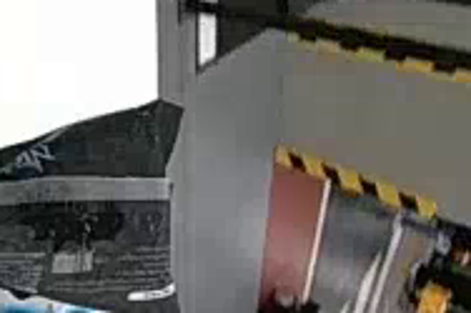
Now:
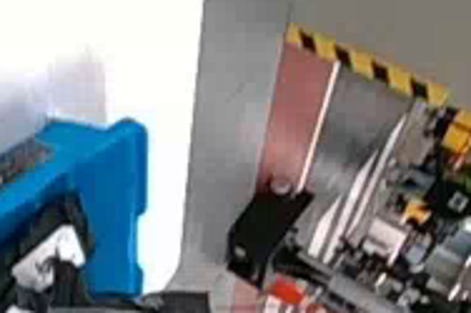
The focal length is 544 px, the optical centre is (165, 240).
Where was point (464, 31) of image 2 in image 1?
[443, 147]
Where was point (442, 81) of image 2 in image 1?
[426, 196]
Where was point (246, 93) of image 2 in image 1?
[241, 213]
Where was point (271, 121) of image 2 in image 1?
[269, 235]
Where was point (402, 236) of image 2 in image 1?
out of view
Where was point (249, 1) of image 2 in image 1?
[236, 130]
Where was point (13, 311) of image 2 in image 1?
out of view
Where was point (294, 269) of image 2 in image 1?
out of view
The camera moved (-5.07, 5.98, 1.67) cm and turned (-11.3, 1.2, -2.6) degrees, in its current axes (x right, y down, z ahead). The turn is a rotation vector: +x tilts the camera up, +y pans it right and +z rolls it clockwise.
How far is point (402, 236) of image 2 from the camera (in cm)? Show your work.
Same point in image 1: out of view, so can't triangulate
Estimated depth: about 890.8 cm
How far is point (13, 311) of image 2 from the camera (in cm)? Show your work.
Same point in image 1: out of view, so can't triangulate
Estimated depth: about 42.3 cm
